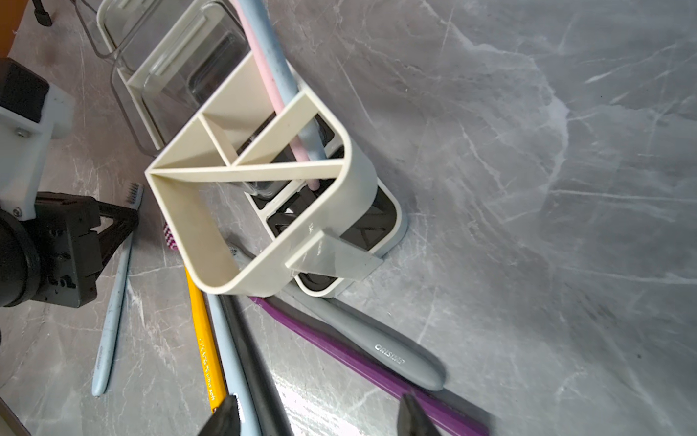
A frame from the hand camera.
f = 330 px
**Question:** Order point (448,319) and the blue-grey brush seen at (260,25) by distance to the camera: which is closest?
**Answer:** The blue-grey brush seen at (260,25)

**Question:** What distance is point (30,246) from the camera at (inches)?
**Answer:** 7.4 in

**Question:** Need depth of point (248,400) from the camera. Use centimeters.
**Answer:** 22.3 cm

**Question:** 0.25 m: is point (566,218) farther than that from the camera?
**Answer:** No

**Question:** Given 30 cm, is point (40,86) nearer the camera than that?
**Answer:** Yes

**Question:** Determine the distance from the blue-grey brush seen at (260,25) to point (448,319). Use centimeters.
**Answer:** 17.2 cm

